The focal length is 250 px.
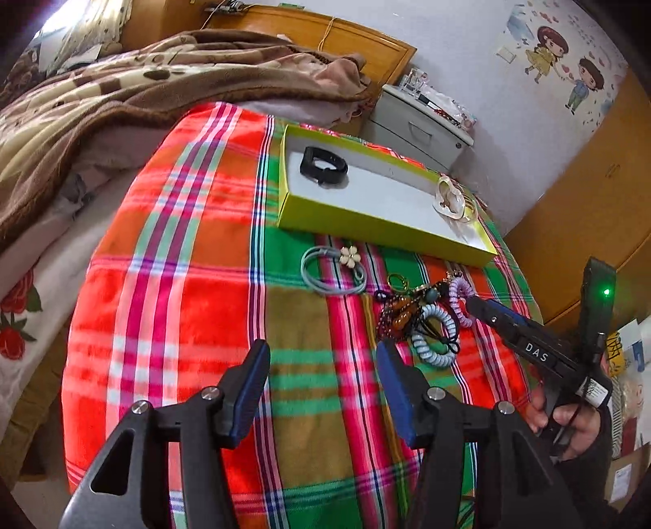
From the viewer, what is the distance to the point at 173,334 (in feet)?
0.395

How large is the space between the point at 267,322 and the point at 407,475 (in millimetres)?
138

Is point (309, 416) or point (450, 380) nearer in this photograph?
point (309, 416)

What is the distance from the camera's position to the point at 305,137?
267 millimetres

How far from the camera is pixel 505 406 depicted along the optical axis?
0.204ft

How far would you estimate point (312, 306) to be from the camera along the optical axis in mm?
165

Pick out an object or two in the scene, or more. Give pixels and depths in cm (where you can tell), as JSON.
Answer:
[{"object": "wooden wardrobe", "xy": [589, 195]}, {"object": "plaid cloth", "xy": [183, 285], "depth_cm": 13.8}, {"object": "grey flower hair tie", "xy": [325, 268]}, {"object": "brown blanket", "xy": [121, 89]}, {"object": "purple coil tie", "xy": [459, 301]}, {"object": "yellow-green box", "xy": [366, 227], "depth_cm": 20.5}]

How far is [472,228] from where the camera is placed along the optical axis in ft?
1.013

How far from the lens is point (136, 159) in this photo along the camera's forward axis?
281 mm

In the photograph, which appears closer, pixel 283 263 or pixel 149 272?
pixel 149 272

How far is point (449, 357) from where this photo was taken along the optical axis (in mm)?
176

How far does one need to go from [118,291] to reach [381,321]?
0.577ft

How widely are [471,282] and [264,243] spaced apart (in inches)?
9.52

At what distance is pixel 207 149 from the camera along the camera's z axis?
0.216 metres

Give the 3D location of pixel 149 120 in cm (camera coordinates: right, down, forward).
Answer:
(-26.1, -24.1, 25.1)

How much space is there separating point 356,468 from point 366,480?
1.2 centimetres

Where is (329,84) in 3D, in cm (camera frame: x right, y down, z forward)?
(2.4, -62.8, 62.5)

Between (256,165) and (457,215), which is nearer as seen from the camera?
(256,165)
